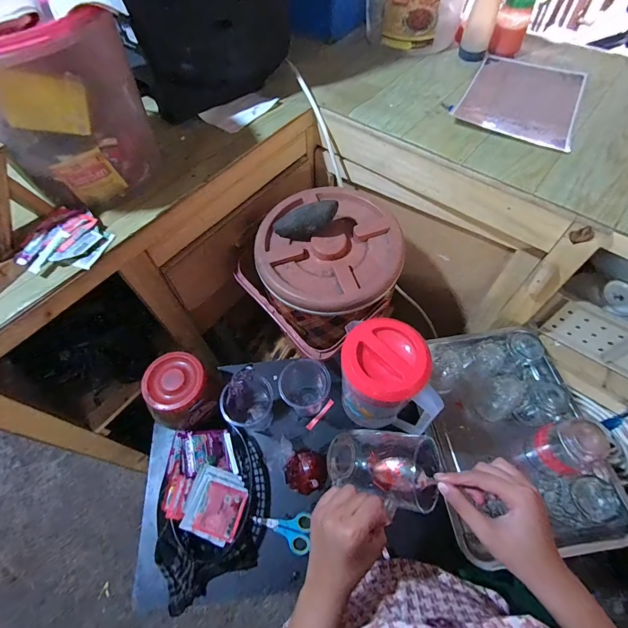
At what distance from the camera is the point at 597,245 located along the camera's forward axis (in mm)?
529

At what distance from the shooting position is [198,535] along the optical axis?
1.775 ft

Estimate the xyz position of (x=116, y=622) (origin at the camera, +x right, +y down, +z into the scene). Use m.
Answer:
(-0.587, 0.916, 1.026)

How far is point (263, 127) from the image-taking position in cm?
66.5

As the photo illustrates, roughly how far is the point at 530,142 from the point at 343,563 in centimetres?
69.8

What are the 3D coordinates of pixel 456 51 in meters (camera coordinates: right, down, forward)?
(0.322, -0.595, 0.783)

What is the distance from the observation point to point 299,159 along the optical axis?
0.760 m

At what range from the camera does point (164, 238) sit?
59.4 centimetres

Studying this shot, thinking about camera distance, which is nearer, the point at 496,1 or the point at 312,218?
the point at 312,218

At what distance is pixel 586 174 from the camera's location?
567 mm

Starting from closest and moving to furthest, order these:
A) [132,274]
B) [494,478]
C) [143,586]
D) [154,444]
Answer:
1. [494,478]
2. [132,274]
3. [154,444]
4. [143,586]

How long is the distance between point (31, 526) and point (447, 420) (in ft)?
4.615

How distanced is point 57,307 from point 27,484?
112.8 centimetres

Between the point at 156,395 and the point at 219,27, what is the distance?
2.128ft

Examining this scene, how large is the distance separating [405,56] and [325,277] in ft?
1.929

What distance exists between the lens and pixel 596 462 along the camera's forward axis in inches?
20.35

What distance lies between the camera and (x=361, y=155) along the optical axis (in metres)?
0.713

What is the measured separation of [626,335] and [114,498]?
1.529 meters

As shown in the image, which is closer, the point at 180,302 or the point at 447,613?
the point at 447,613

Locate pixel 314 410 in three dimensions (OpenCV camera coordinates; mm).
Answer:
(1, 186, 663)

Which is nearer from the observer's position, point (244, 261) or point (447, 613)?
point (447, 613)

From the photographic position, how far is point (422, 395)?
477mm

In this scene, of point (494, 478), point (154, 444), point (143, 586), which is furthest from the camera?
point (143, 586)
